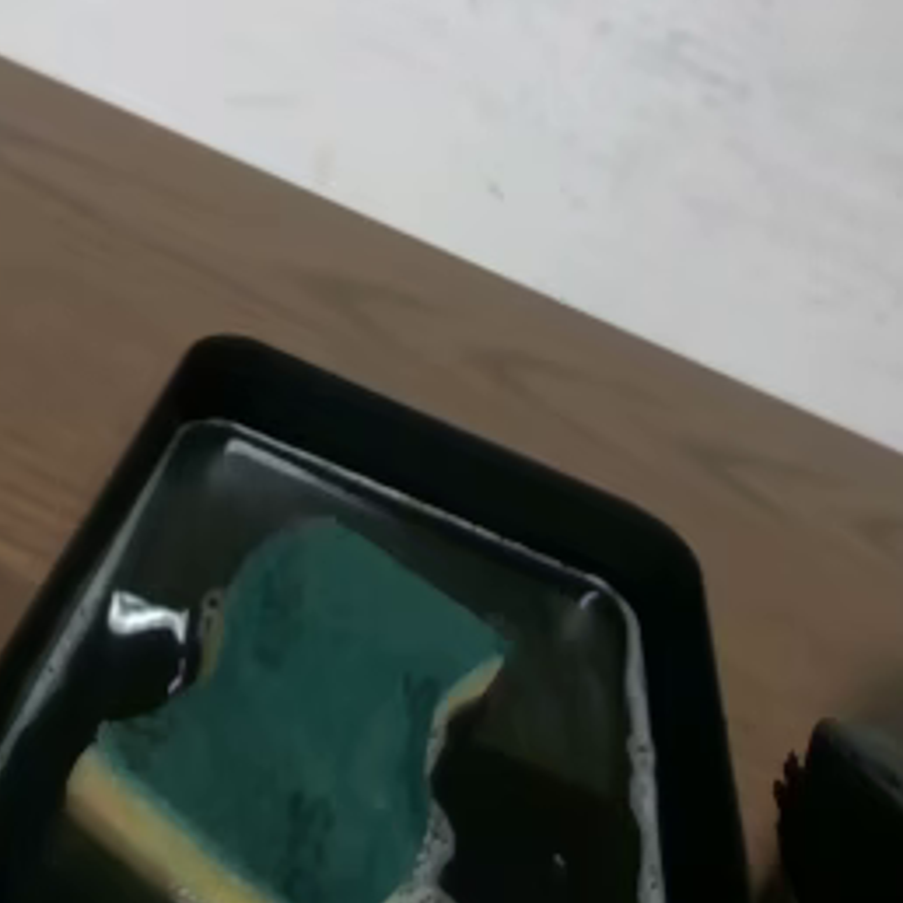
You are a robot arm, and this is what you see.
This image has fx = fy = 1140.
If the green sponge were dragged vertically to the bottom of the photo, would the bottom-right quarter contain it?
1) no 2) yes
-> 1
The rectangular black tray located at <278, 446> gets reached by a sideways scan starting at the image centre if the scan goes which way, right or left?
1) right 2) left
-> 2
Ignoring the half of the frame that the green sponge is missing from, which half remains to look at, right or left?
1) right 2) left
-> 2
